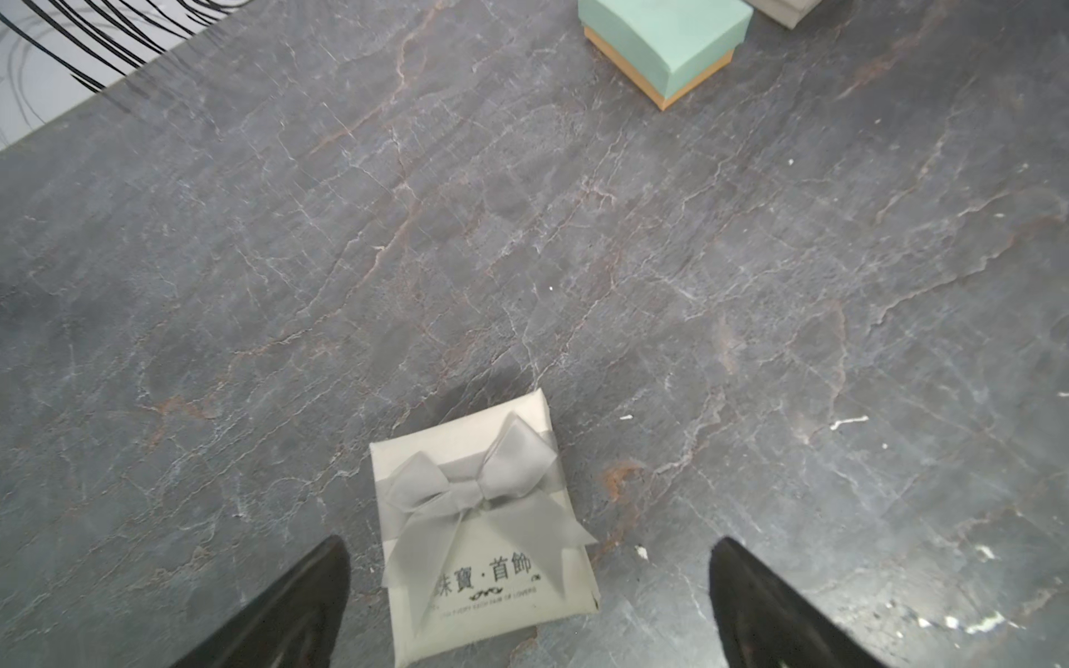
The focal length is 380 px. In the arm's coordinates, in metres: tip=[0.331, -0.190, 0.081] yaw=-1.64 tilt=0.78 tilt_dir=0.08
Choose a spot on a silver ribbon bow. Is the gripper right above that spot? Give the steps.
Silver ribbon bow: at (529, 518)
Where the gripper would land: (548, 523)
Error right in the image ≈ -0.007 m
Error up in the image ≈ 0.002 m
Image right, in the arm's axes = (cos(yaw), sin(yaw)) = (cos(-1.64), sin(-1.64)) = (-0.069, -0.998)
Image up, in the arm's axes = (-sin(yaw), cos(yaw)) = (0.998, -0.069)
Move = error right × image right + error up × image up = -0.007 × (-0.069, -0.998) + 0.002 × (0.998, -0.069) = (0.002, 0.007) m
Goal = tip + move = (0.331, -0.190) + (0.002, 0.007) = (0.333, -0.183) m
Distance to move = √(0.002² + 0.007²) = 0.007 m
Lined up (within 0.02 m)? 0.007 < 0.02, so yes
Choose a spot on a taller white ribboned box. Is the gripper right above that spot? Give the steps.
Taller white ribboned box: at (484, 536)
Where the gripper would land: (548, 523)
Error right in the image ≈ -0.023 m
Error up in the image ≈ -0.004 m
Image right, in the arm's axes = (cos(yaw), sin(yaw)) = (cos(-1.64), sin(-1.64)) = (-0.069, -0.998)
Image up, in the arm's axes = (-sin(yaw), cos(yaw)) = (0.998, -0.069)
Move = error right × image right + error up × image up = -0.023 × (-0.069, -0.998) + (-0.004) × (0.998, -0.069) = (-0.002, 0.023) m
Goal = tip + move = (0.331, -0.190) + (-0.002, 0.023) = (0.329, -0.167) m
Distance to move = √((-0.002)² + 0.023²) = 0.023 m
Lined up (within 0.02 m)? 0.023 ≥ 0.02, so no
